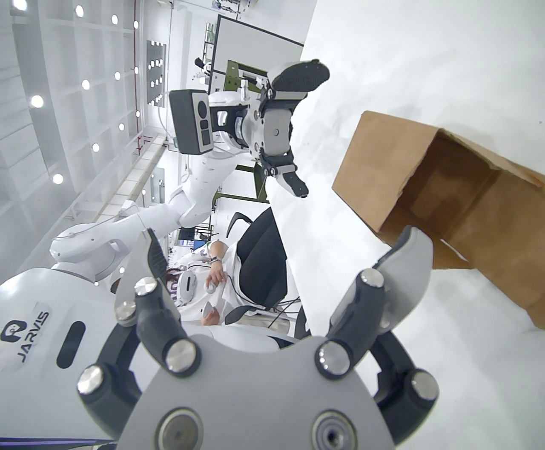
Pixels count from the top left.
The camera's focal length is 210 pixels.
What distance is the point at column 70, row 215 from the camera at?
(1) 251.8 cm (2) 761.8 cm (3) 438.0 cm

3

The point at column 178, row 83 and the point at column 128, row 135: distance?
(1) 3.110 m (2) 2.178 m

2

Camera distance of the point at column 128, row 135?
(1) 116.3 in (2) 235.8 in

2

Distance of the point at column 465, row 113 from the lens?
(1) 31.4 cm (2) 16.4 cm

2

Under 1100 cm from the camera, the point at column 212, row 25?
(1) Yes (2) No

1

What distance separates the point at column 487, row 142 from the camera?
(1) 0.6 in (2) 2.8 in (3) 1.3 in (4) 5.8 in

4

